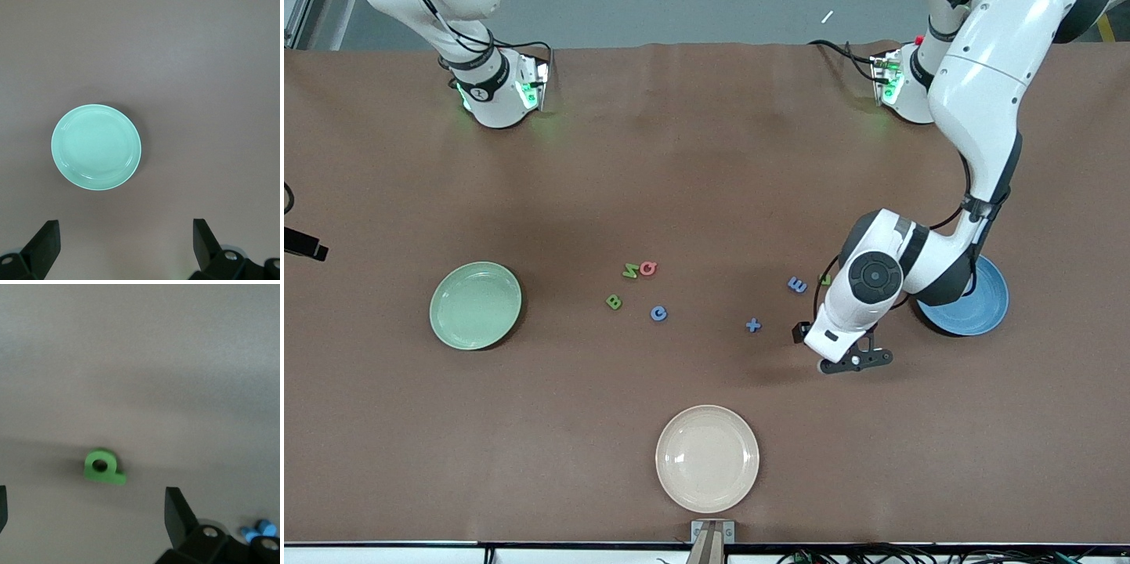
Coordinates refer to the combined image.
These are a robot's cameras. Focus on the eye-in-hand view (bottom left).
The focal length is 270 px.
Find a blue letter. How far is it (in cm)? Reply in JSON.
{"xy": [259, 530], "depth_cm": 20.8}
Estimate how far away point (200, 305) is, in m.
0.187
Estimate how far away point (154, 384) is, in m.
0.197
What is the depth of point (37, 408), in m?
0.202
